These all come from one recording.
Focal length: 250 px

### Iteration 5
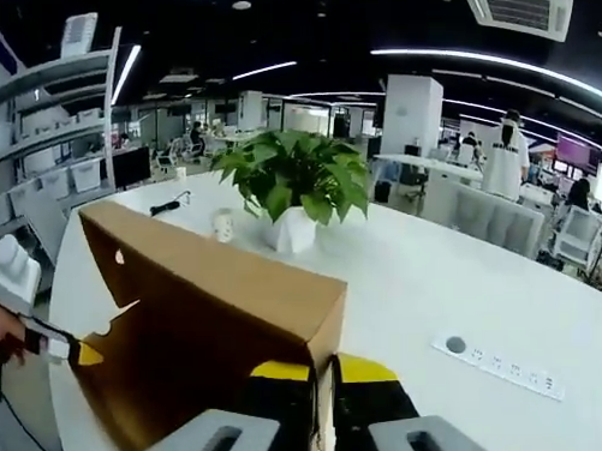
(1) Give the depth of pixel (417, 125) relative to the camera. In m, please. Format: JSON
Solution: {"result_m": 4.75}

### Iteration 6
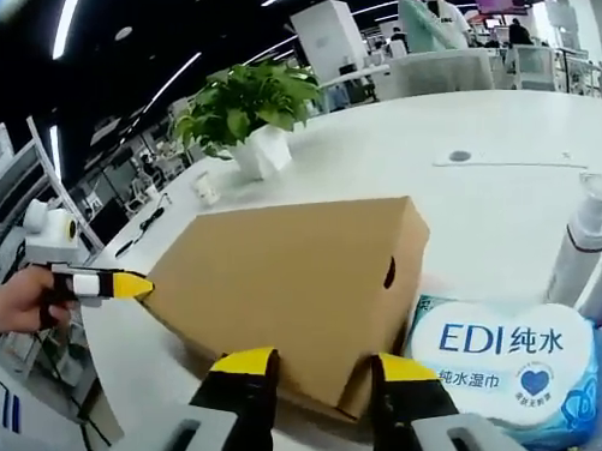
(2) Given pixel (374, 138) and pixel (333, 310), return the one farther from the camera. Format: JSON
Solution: {"result": "pixel (374, 138)"}
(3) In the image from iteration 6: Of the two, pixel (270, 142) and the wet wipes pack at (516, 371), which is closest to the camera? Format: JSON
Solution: {"result": "wet wipes pack at (516, 371)"}
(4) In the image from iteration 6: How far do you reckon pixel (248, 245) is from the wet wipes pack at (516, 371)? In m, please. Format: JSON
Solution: {"result_m": 0.20}
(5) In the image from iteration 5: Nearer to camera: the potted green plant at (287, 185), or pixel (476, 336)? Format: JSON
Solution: {"result": "pixel (476, 336)"}
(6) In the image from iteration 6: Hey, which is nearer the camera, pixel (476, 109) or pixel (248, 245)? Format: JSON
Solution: {"result": "pixel (248, 245)"}
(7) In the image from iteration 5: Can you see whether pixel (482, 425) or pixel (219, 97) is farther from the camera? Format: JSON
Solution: {"result": "pixel (219, 97)"}
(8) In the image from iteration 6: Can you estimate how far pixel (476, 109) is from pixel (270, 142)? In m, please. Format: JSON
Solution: {"result_m": 0.56}
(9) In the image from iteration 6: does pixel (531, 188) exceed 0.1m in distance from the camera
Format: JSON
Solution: {"result": true}
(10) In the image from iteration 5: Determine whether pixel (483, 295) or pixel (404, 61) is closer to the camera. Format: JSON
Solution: {"result": "pixel (483, 295)"}
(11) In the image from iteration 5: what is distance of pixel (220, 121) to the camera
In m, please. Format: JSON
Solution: {"result_m": 5.96}
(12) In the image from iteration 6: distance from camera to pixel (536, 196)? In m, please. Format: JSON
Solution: {"result_m": 0.22}
